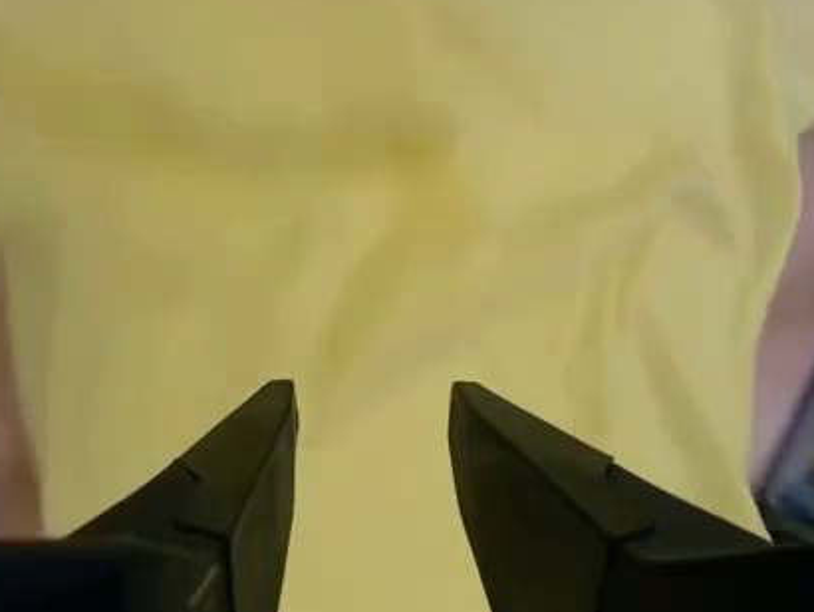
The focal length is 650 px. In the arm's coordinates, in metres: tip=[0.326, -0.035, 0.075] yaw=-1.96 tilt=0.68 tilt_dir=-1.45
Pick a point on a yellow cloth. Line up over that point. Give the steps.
Yellow cloth: at (376, 169)
Spot straight below the gripper: (197, 369)
Gap right in the picture ≈ 0.059 m
Gap up in the picture ≈ 0.059 m
Picture right, in the arm's axes = (cos(yaw), sin(yaw)) = (cos(-1.96), sin(-1.96)) = (-0.379, -0.925)
Picture up, in the arm's axes = (-sin(yaw), cos(yaw)) = (0.925, -0.379)
Move = gap right * picture right + gap up * picture up = 0.059 * (-0.379, -0.925) + 0.059 * (0.925, -0.379) = (0.032, -0.077) m
Target = tip + move = (0.326, -0.035) + (0.032, -0.077) = (0.358, -0.112) m
Distance to move = sqrt(0.032^2 + (-0.077)^2) = 0.083 m
Lined up before the move (within 0.02 m)? 0.083 >= 0.02, so no
